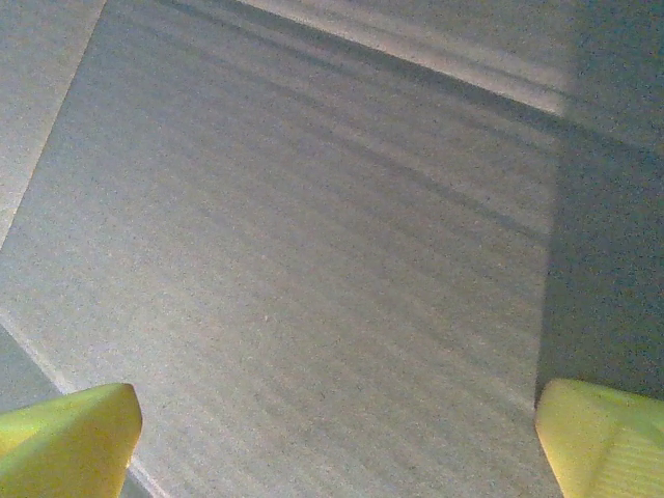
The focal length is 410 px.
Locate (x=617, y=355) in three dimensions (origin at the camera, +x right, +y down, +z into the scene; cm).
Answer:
(6.3, 2.3, 8.9)

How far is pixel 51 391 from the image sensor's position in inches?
6.35

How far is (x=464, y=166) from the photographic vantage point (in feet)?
0.342

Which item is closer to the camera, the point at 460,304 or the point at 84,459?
the point at 84,459

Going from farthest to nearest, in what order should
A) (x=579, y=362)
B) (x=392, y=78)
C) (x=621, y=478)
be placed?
(x=392, y=78) → (x=579, y=362) → (x=621, y=478)

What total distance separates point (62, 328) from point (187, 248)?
7.0cm

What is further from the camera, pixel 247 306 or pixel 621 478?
pixel 247 306

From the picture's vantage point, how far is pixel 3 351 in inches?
6.88

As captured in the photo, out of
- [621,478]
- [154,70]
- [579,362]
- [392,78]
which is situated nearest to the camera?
[621,478]

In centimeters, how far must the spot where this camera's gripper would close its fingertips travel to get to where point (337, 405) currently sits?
2.2

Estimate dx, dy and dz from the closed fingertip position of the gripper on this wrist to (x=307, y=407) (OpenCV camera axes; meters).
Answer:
(-0.009, 0.010, 0.024)

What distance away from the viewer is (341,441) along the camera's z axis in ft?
0.369

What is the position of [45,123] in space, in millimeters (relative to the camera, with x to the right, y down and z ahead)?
(-126, -56, 175)

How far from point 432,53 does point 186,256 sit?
99 millimetres

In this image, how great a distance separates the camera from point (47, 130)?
174 millimetres

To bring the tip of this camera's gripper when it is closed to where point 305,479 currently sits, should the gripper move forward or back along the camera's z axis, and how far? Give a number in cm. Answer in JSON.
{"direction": "forward", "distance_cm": 2.3}

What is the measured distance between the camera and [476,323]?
10.1 cm

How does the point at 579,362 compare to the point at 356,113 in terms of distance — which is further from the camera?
the point at 356,113

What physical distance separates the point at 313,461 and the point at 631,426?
0.260 feet

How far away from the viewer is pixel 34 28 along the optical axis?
183 millimetres

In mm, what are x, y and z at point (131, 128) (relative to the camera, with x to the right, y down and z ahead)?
(-77, -48, 154)

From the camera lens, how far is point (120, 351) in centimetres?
14.8

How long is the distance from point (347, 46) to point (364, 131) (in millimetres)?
28

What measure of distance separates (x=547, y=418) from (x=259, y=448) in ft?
0.263

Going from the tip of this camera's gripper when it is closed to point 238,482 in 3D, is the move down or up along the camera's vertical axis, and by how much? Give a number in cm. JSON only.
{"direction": "down", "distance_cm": 3.6}

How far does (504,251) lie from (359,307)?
4.0 cm

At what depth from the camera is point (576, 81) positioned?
0.315ft
